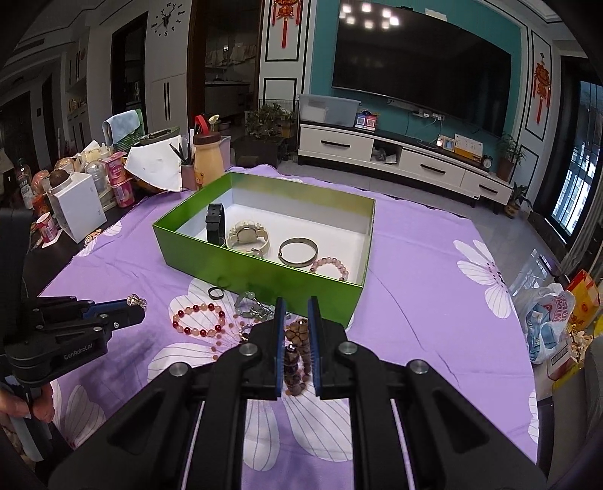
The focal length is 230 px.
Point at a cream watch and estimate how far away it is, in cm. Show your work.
Pixel: (252, 233)
Edges: (229, 231), (269, 243)
Apparent span = √((269 − 229)² + (243 − 231)²) = 42 px
True span ≈ 6.8 cm
Depth = focal length × true span ÷ apparent span = 230 × 6.8 ÷ 42 = 37.2 cm
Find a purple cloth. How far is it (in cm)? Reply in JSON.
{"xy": [434, 302], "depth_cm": 29.1}
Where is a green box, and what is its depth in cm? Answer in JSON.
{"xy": [338, 220], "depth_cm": 40.9}
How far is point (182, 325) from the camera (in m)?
0.23
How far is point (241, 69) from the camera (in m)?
3.14
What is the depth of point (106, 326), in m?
0.13
